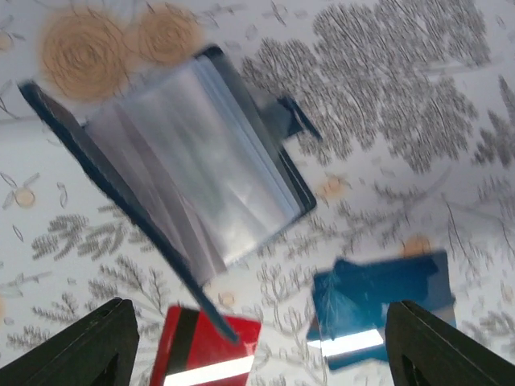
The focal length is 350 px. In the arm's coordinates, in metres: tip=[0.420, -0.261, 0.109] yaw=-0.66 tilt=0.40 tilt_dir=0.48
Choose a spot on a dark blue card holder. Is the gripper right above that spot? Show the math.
Dark blue card holder: at (286, 129)
Where the gripper would land: (232, 241)
Error right in the picture ~ 0.030 m
Error up in the picture ~ 0.060 m
Picture right, in the arm's axes = (cos(yaw), sin(yaw)) = (cos(-0.66), sin(-0.66)) = (0.790, -0.613)
Picture up, in the arm's axes = (-sin(yaw), cos(yaw)) = (0.613, 0.790)
Move = error right * picture right + error up * picture up = 0.030 * (0.790, -0.613) + 0.060 * (0.613, 0.790) = (0.060, 0.029) m
Goal = tip + move = (0.420, -0.261) + (0.060, 0.029) = (0.480, -0.232) m
Distance to move = sqrt(0.060**2 + 0.029**2) = 0.067 m
Lined up (within 0.02 m)? 0.067 >= 0.02, so no
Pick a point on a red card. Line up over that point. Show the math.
Red card: at (199, 359)
Where the gripper would land: (232, 241)
Error right in the picture ~ -0.021 m
Error up in the picture ~ -0.068 m
Picture right, in the arm's axes = (cos(yaw), sin(yaw)) = (cos(-0.66), sin(-0.66)) = (0.790, -0.613)
Picture up, in the arm's axes = (-sin(yaw), cos(yaw)) = (0.613, 0.790)
Move = error right * picture right + error up * picture up = -0.021 * (0.790, -0.613) + (-0.068) * (0.613, 0.790) = (-0.058, -0.041) m
Goal = tip + move = (0.420, -0.261) + (-0.058, -0.041) = (0.362, -0.302) m
Distance to move = sqrt((-0.058)**2 + (-0.041)**2) = 0.071 m
Lined up to begin with (within 0.02 m)? 0.071 >= 0.02, so no
